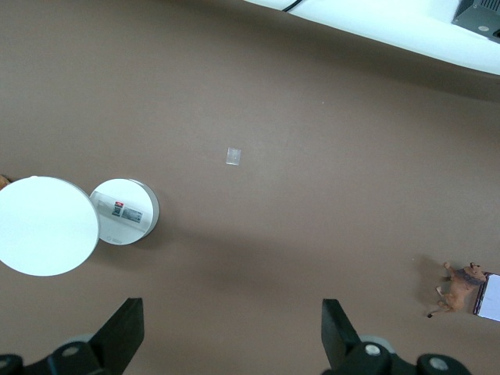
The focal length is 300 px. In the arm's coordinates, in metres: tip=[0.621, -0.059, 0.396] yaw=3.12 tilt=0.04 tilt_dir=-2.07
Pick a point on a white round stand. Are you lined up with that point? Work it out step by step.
White round stand: pixel (127, 206)
Going straight down, the gripper lands at: (243, 212)
Offset right in the picture ≈ -0.204 m
Offset up in the picture ≈ 0.018 m
Picture right, in the arm's axes = (cos(yaw), sin(yaw)) = (cos(3.12), sin(3.12)) = (-1.000, 0.022)
Picture up, in the arm's axes = (-sin(yaw), cos(yaw)) = (-0.022, -1.000)
Move = offset right * picture right + offset up * picture up = -0.204 * (-1.000, 0.022) + 0.018 * (-0.022, -1.000) = (0.204, -0.022) m
Target = tip + move = (0.621, -0.059) + (0.204, -0.022) = (0.825, -0.081) m
Length of the move = sqrt(0.204^2 + (-0.022)^2) = 0.205 m
Lined up (within 0.02 m)? 0.205 >= 0.02, so no
